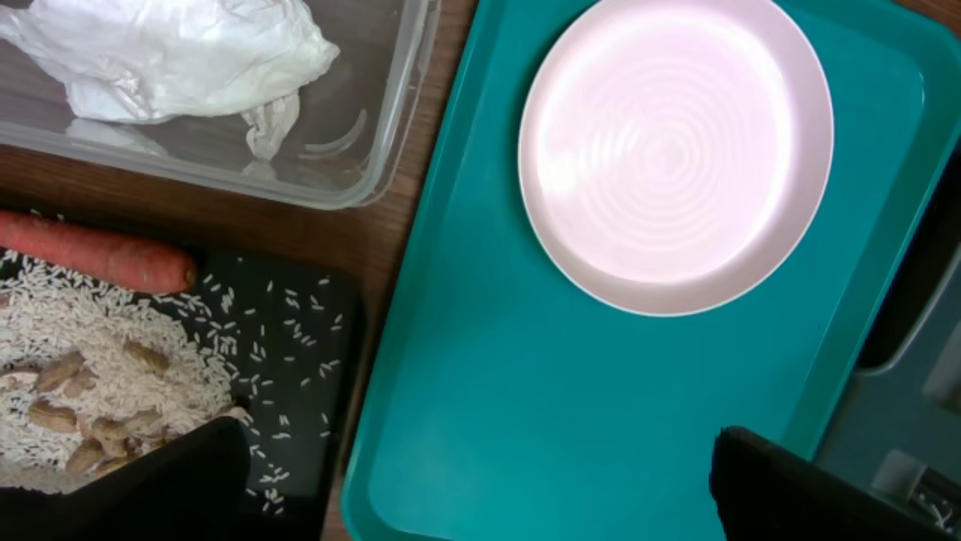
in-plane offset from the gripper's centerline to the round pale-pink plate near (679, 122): right 0.116 meters, up 0.025 meters
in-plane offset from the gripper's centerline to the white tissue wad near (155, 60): left 0.147 meters, up 0.062 meters
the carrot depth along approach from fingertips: 0.150 meters
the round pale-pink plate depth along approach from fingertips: 0.225 meters
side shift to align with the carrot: left 0.177 meters
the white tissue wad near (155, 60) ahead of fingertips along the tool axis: 0.167 meters
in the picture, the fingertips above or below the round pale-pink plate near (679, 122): below
